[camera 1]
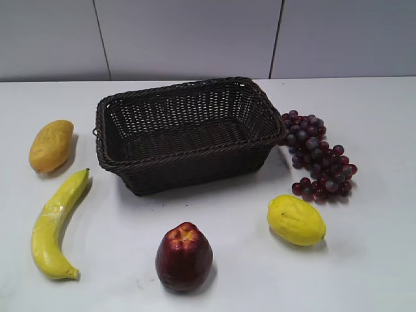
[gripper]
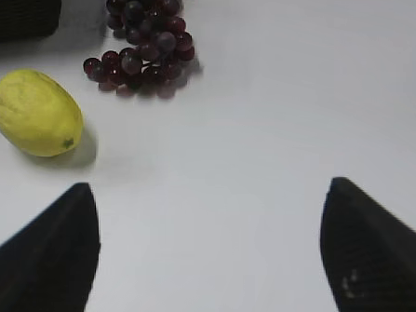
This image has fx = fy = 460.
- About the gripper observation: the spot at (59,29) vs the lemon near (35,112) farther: the spot at (59,29)
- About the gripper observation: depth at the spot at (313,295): 34.3 cm
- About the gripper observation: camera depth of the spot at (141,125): 42.9 cm
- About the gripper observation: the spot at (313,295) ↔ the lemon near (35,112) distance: 25.5 cm
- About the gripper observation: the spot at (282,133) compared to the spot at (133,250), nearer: the spot at (133,250)
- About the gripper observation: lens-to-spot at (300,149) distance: 41.1 cm
